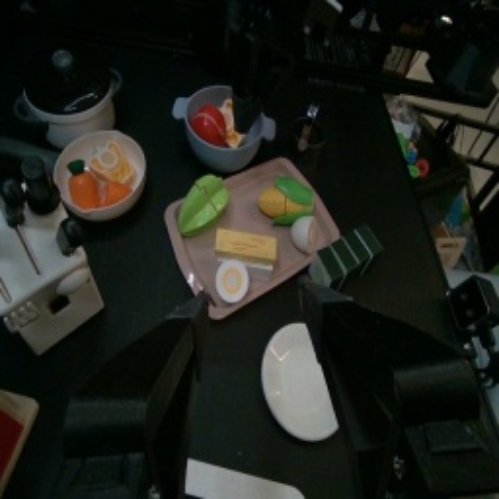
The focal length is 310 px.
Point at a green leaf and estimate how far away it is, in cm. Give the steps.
Position in the image: (203, 203)
Edge pixels: (185, 197), (218, 217)
Size in pixels = √((218 - 185)² + (217 - 197)²) = 39 px
Physical size ≈ 4.9 cm
Depth = focal length · physical size / size in pixels = 310 · 4.9 / 39 = 38.9 cm
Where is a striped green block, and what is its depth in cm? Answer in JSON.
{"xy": [351, 254], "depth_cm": 39.5}
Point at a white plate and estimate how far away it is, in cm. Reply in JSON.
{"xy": [299, 381], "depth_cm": 34.6}
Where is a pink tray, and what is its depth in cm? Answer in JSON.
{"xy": [262, 285], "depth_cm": 38.7}
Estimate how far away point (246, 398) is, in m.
0.334
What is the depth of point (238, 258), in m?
0.379
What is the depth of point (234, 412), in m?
0.327
